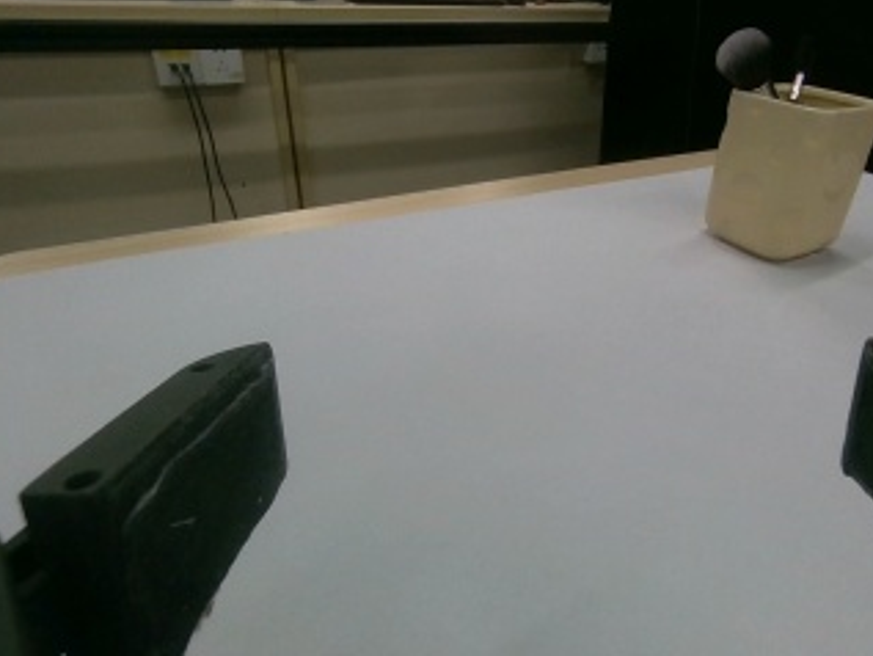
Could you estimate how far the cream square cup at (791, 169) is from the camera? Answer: 39.8 cm
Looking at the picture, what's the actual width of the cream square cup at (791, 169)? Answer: 9.9 cm
